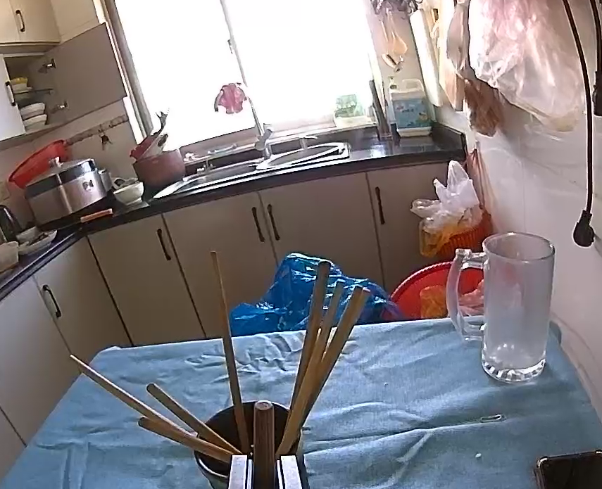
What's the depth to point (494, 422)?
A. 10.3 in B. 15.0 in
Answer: B
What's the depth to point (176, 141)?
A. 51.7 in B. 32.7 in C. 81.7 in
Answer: C
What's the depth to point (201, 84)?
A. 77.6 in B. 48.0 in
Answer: A
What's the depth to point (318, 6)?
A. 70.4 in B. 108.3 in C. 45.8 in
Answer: A
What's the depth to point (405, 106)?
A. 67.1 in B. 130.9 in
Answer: A
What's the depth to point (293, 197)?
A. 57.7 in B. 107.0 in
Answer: A
